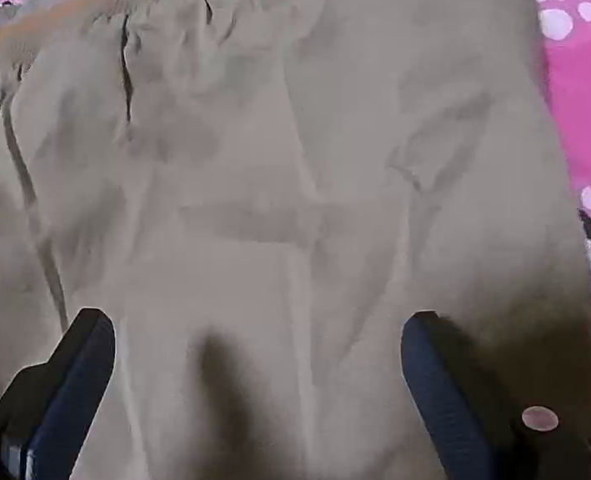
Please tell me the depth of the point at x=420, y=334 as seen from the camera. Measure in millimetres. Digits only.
104
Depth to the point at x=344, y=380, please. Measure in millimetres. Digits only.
133
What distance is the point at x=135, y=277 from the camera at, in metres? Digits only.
0.172
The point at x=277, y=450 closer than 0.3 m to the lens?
yes
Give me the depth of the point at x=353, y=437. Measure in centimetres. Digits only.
12.8
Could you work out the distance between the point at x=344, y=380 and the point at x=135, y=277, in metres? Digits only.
0.083
